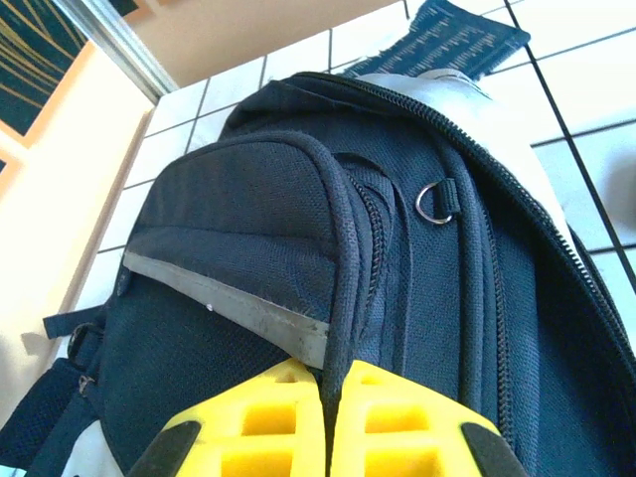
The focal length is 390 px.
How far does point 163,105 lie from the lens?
2.008 feet

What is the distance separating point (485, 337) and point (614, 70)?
0.330m

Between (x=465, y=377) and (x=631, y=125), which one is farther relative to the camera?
(x=631, y=125)

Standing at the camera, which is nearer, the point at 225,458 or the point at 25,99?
the point at 225,458

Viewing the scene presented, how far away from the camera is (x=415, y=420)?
6.9 cm

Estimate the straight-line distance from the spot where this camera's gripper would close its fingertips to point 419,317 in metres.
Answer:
0.030

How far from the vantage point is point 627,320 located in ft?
0.722

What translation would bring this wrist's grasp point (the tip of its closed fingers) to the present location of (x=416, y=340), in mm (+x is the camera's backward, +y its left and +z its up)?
(-6, -24, 9)

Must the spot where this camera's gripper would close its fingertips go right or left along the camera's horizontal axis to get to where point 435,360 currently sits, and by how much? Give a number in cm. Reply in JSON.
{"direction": "right", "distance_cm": 2.8}

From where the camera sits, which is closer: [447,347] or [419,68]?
[447,347]

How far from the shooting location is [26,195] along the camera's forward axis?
447mm

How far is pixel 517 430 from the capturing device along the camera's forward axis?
94 mm

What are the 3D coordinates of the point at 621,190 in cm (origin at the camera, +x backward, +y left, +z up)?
(-25.9, -20.4, 3.4)

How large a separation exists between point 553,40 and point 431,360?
382mm

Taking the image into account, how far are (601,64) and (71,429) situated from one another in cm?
49.0

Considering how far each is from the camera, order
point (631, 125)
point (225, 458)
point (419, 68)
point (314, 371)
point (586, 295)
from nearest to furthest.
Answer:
point (225, 458), point (314, 371), point (586, 295), point (631, 125), point (419, 68)

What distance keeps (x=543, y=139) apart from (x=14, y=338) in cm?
53.4

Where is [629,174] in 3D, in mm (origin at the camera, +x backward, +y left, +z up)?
(-263, -212, 45)

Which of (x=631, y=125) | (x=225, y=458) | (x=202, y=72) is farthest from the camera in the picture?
(x=202, y=72)

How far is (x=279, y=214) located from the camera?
11.0cm

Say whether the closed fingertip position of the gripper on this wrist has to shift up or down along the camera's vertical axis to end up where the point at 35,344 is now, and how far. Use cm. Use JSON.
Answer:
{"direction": "down", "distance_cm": 7.8}

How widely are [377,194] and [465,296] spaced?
3.6 cm

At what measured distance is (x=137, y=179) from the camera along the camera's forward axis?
0.524 m

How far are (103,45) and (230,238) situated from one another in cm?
62.1

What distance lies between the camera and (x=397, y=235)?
0.356 feet

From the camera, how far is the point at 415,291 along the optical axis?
103mm

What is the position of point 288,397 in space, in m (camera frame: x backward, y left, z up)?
(-0.073, 0.005, -0.029)
